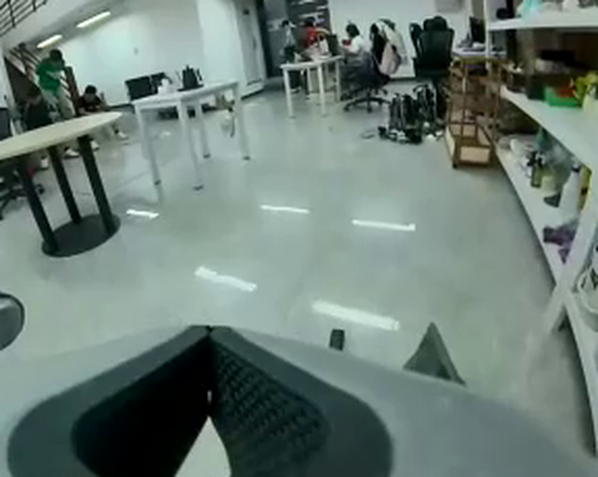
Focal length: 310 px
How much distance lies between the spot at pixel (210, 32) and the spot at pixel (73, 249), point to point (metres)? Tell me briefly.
My estimate is 4.59 m.

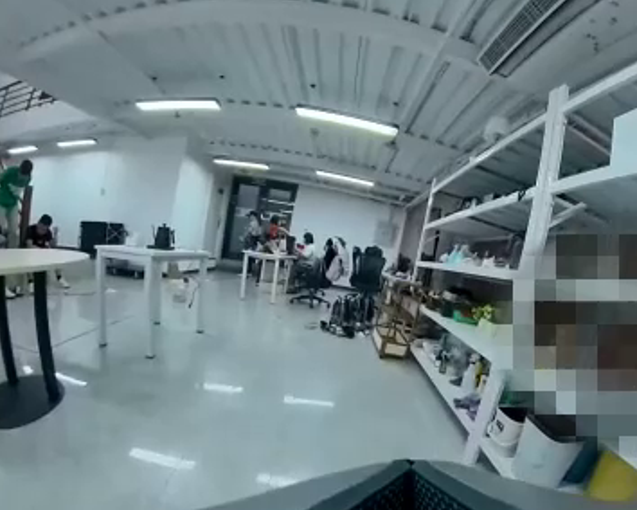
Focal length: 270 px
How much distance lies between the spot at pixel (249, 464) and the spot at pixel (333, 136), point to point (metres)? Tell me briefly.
My estimate is 4.61 m.

